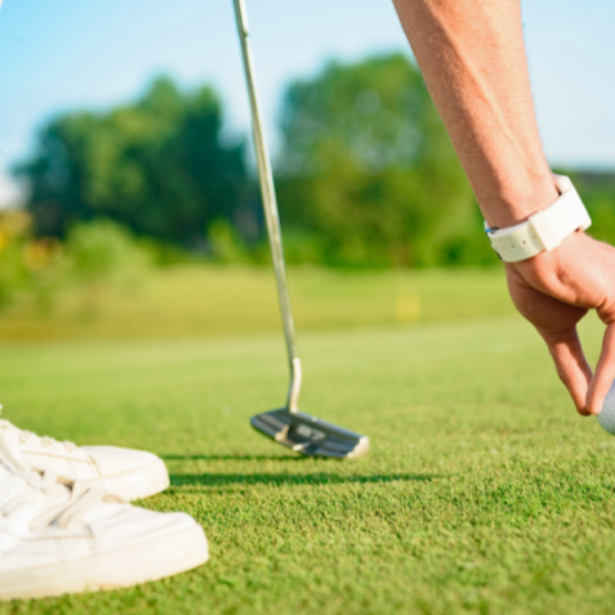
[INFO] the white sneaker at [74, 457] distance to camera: 74 centimeters.
